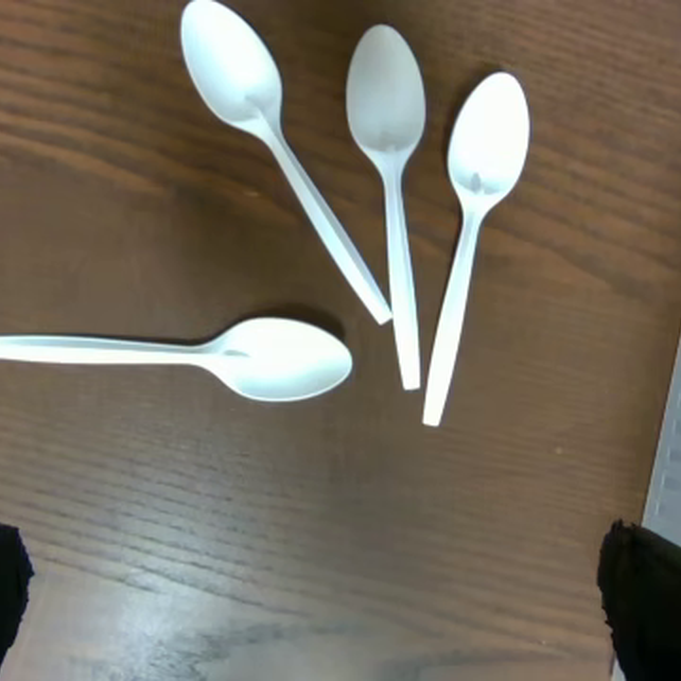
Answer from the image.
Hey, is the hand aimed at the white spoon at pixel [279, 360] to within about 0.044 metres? nope
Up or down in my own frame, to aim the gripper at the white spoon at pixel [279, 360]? down
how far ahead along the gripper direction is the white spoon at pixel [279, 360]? 0.178 metres
